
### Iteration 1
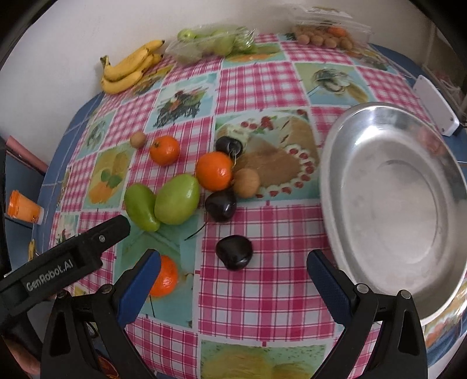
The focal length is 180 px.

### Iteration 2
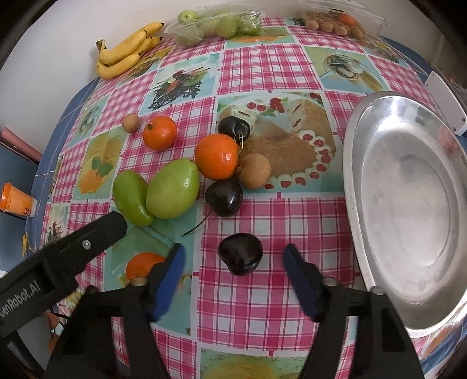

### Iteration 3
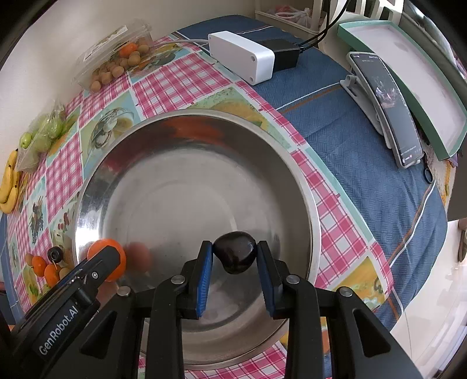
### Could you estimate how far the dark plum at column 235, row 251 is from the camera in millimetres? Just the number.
112

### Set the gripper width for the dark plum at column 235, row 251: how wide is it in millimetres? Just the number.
27

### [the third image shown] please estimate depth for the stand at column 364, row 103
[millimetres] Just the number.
175

